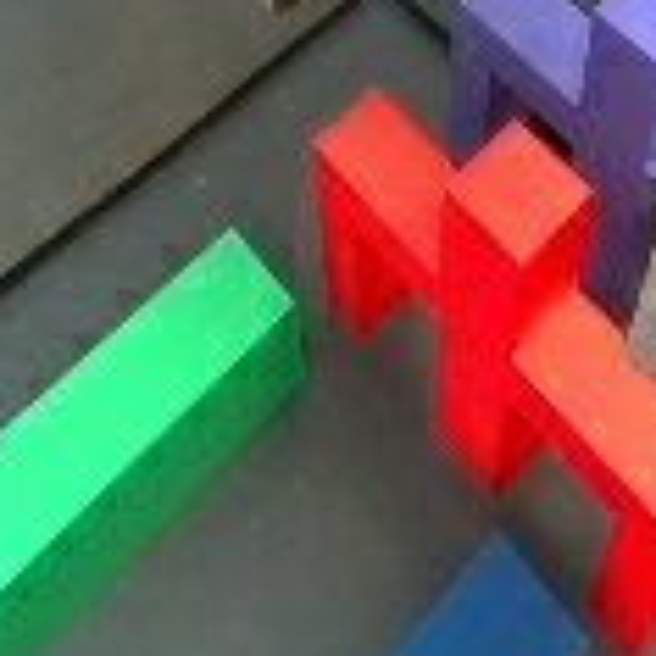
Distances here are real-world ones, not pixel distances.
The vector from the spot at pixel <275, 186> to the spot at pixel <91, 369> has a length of 0.112 m.
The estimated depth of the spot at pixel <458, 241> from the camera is 0.246 m.
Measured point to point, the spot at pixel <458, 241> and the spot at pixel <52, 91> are 0.194 m apart.
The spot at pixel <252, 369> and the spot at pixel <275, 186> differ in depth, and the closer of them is the spot at pixel <252, 369>.
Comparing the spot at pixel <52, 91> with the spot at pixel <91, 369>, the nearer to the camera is the spot at pixel <91, 369>.
